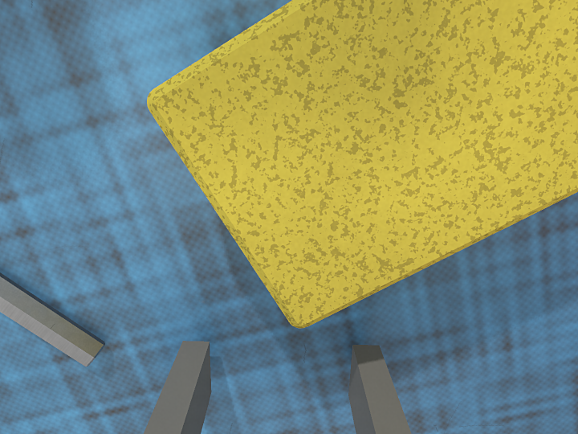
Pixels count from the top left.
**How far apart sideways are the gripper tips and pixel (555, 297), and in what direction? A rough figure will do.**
8 cm right

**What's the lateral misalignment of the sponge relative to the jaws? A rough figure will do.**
2 cm right

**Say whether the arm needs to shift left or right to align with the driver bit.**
Left

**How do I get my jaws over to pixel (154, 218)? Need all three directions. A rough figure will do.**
4 cm left, 5 cm up, 1 cm forward

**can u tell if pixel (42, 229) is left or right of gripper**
Left

